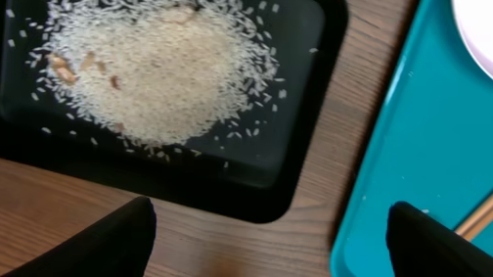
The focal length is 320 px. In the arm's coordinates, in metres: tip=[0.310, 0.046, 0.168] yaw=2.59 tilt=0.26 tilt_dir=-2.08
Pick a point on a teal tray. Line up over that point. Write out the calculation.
Teal tray: pixel (460, 130)
Going straight down, the gripper lands at: (274, 101)
Offset right in the image ≈ 0.158 m
Offset up in the image ≈ -0.022 m
Image right, in the arm's axes = (cos(yaw), sin(yaw)) = (cos(2.59), sin(2.59)) = (-0.852, 0.524)
Image up, in the arm's axes = (-sin(yaw), cos(yaw)) = (-0.524, -0.852)
Move = offset right × image right + offset up × image up = 0.158 × (-0.852, 0.524) + (-0.022) × (-0.524, -0.852) = (-0.123, 0.102) m
Goal = tip + move = (0.310, 0.046) + (-0.123, 0.102) = (0.187, 0.148) m
Distance to move = √((-0.123)² + 0.102²) = 0.160 m
Lined up before moving (within 0.02 m)? 0.160 ≥ 0.02, so no
